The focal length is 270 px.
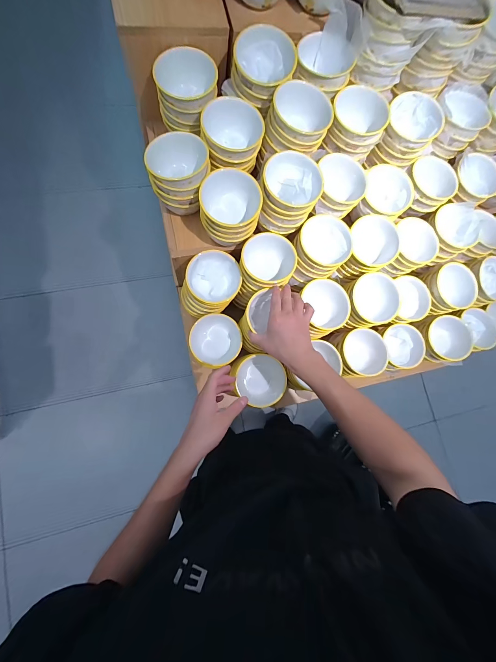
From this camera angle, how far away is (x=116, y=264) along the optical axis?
168.8cm

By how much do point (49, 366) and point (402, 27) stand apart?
185.9 cm

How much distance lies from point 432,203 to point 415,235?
0.299ft

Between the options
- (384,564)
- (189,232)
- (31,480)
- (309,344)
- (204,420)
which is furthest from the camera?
(31,480)

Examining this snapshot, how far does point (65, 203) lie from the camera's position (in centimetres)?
164.0

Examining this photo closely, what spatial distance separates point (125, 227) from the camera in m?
1.68

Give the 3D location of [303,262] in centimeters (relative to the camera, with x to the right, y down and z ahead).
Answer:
(12.3, -15.1, 60.5)

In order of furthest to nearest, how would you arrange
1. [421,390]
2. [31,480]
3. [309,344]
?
[421,390] → [31,480] → [309,344]

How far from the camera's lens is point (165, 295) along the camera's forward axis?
1.48 m

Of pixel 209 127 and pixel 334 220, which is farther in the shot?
pixel 334 220

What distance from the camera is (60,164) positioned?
1.64 m

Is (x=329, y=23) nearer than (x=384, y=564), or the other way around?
(x=384, y=564)

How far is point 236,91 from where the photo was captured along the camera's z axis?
1.769ft

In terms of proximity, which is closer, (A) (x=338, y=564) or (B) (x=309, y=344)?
(A) (x=338, y=564)

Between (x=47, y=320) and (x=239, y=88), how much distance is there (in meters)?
1.53

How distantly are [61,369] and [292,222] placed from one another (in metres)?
1.52

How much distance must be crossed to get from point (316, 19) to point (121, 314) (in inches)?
54.98

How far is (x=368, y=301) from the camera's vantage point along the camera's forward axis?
63.7 centimetres

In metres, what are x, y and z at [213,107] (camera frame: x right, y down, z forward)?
(-0.065, -0.415, 0.509)

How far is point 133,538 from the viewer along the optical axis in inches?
15.17

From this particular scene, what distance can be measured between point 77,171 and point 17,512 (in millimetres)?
1921

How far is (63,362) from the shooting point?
1517 millimetres

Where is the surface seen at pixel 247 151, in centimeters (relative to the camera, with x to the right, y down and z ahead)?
(0.0, -35.2, 53.8)
